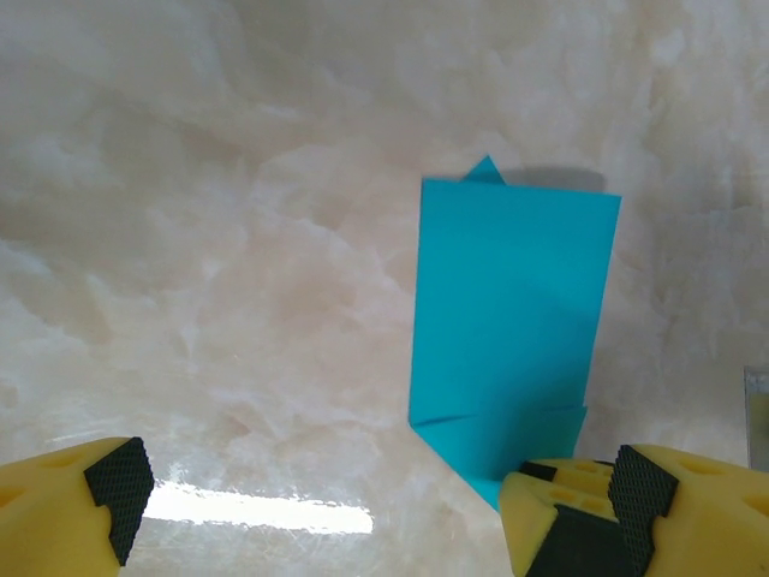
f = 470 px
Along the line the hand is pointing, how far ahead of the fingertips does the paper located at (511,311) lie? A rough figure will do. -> 11 centimetres
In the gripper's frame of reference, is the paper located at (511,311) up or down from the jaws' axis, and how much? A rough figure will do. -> Down: 3 centimetres
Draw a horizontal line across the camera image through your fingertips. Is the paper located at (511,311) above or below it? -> Above
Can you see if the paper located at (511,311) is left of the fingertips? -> No
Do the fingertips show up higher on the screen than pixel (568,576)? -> Yes
